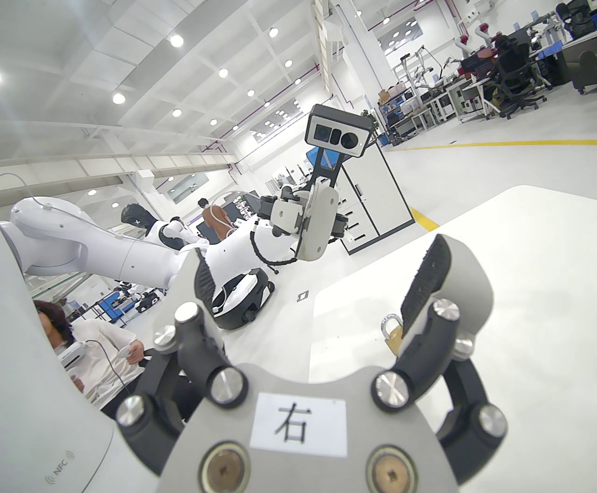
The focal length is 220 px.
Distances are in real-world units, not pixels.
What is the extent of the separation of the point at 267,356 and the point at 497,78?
5312 mm

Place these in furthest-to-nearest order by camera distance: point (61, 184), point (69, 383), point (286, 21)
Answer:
point (286, 21), point (61, 184), point (69, 383)

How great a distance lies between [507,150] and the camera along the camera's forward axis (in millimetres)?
2423

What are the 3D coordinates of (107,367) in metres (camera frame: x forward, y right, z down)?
(1.022, -0.962, 0.645)

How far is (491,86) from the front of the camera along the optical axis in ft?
11.841

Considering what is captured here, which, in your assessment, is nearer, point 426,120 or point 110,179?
point 110,179

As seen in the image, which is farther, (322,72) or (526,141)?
(322,72)

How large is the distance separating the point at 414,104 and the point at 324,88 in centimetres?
245.9

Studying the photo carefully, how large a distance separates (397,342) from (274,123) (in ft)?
22.527

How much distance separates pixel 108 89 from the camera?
320.2cm

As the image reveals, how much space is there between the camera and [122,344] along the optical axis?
1.140 metres

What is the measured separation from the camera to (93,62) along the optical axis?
2.655 m

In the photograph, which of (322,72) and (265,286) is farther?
(322,72)

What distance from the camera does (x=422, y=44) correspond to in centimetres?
564.4

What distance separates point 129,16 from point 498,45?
210.71 inches

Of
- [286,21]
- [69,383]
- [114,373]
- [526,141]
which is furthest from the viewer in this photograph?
[286,21]

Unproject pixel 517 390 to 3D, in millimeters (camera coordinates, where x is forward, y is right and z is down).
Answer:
(212, 226, 161)

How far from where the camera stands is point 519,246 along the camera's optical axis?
363 mm

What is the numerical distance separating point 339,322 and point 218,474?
477mm

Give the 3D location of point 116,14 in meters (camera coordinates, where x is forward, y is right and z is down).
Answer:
(2.282, -2.215, -2.664)

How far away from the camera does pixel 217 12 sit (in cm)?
304.6

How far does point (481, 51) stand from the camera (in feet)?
12.068

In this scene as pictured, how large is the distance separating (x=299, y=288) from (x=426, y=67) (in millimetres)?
6588
